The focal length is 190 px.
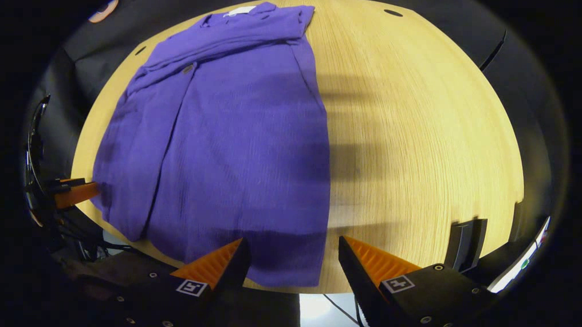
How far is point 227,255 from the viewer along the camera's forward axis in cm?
11.1

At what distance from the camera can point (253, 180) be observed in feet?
0.508

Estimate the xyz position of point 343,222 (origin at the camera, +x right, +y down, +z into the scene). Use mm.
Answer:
(44, 57, 144)

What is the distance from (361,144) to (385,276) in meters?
0.128

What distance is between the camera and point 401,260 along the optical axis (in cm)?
8.9

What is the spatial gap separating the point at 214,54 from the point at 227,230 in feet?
0.849

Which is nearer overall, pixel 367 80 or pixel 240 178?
pixel 240 178

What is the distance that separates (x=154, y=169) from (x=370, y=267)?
22.4 cm

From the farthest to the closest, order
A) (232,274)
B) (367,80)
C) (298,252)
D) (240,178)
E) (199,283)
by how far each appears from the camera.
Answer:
(367,80) → (240,178) → (298,252) → (232,274) → (199,283)

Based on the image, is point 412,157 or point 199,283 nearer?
point 199,283

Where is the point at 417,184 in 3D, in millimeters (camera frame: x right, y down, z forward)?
(121, 22, 145)

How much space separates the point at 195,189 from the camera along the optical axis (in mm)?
155

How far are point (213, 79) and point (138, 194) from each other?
7.23 inches

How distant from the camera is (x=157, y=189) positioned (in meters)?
0.157

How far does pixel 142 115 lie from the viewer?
19.6 cm

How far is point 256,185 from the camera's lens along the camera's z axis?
15.3cm

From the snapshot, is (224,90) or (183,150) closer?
(183,150)

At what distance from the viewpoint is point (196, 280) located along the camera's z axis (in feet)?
0.246

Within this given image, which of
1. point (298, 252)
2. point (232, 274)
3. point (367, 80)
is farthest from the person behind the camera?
point (367, 80)

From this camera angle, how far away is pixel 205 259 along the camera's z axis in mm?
101

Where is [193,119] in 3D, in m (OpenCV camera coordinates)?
(-0.107, -0.055, 0.178)

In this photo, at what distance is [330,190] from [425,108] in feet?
0.540

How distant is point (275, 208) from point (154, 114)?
0.212 metres
